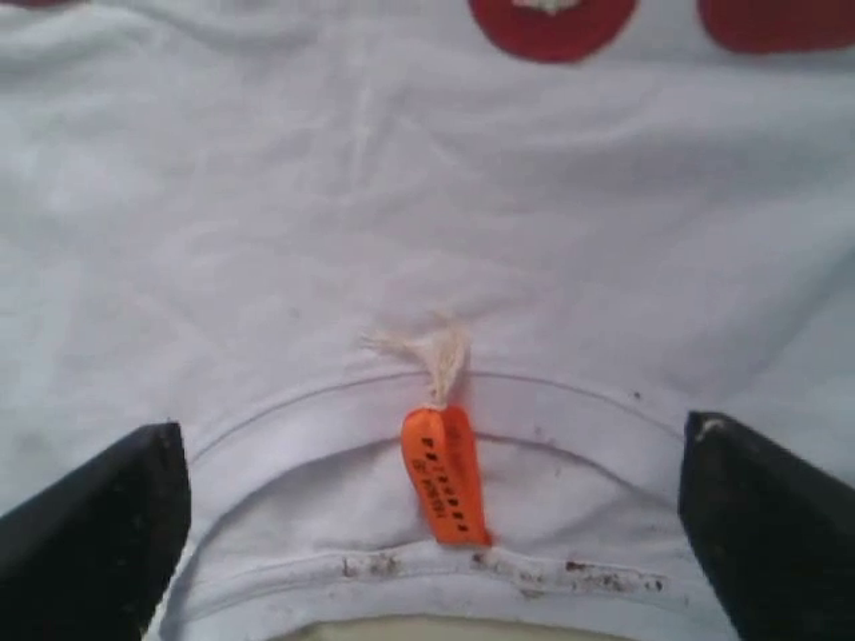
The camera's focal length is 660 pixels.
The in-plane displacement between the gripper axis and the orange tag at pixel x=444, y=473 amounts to 0.1 in to the right and 1.3 in down.
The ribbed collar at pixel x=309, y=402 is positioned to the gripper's left.
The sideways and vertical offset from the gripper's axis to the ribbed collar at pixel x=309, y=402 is 1.3 in to the left and 0.9 in down.
